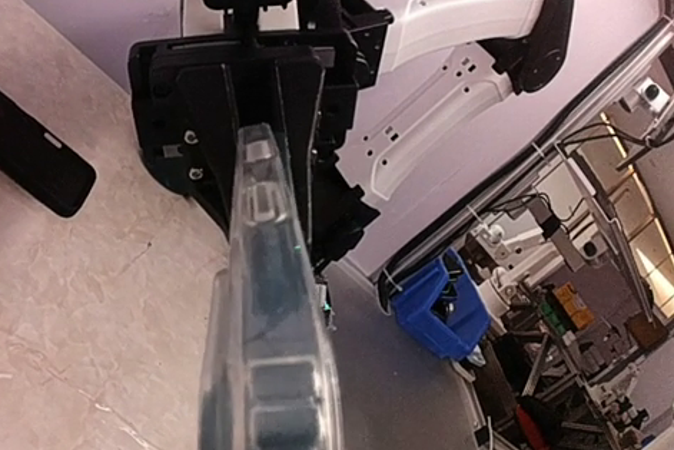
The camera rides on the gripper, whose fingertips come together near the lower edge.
Input: The black case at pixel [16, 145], left or right of the fingertips, and how much?
Output: left by 8.1 in
Input: Ignoring left-right and up-down, how far ahead of the fingers along the gripper's pointing direction is the black case?
Output: roughly 11.9 in
